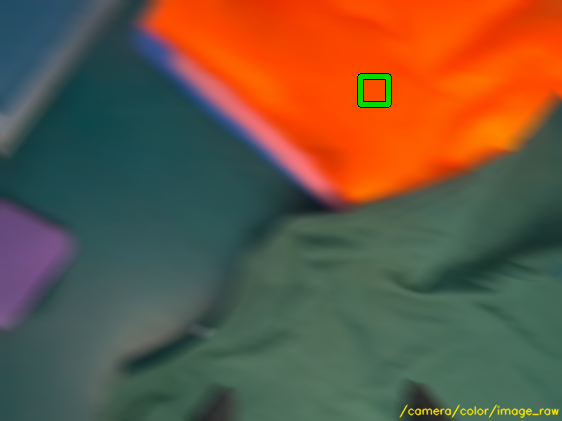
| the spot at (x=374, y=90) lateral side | Right. |
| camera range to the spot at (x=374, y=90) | 16.2 centimetres. |
